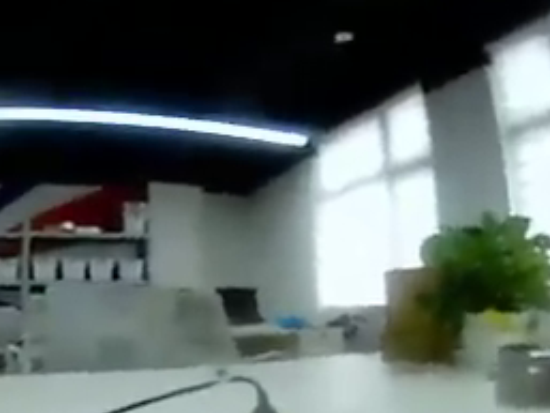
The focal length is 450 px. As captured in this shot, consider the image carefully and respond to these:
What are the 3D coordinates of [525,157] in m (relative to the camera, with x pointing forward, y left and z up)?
(2.591, -1.621, 0.400)

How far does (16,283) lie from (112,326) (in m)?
3.795

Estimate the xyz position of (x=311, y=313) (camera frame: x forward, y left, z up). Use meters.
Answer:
(4.642, -0.393, -1.124)

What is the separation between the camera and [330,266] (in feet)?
14.671

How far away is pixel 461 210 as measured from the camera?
304.6cm

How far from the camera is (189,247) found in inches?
214.13

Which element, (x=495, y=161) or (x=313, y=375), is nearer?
(x=313, y=375)

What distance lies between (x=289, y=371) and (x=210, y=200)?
491.5 centimetres

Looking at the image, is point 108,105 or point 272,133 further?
point 272,133

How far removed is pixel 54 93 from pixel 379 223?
3.142 meters

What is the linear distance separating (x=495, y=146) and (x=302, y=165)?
261.1cm

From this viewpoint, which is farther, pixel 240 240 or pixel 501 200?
pixel 240 240

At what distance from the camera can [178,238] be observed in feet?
17.777

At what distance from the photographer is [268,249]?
5.652 metres

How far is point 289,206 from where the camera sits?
5.275 meters

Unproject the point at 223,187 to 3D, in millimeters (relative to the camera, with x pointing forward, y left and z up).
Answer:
(6257, 711, 277)

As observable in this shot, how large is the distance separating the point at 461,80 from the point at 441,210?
1.013 metres

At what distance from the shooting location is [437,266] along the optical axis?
1.026 metres

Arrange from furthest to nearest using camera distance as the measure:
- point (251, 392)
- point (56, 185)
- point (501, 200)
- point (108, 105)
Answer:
point (56, 185)
point (108, 105)
point (501, 200)
point (251, 392)

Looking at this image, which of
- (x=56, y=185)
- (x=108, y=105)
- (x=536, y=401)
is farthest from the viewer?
(x=56, y=185)

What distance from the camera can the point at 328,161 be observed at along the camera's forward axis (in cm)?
468.1

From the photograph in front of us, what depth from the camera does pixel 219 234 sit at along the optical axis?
5.701 metres

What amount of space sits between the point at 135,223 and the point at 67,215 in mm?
846
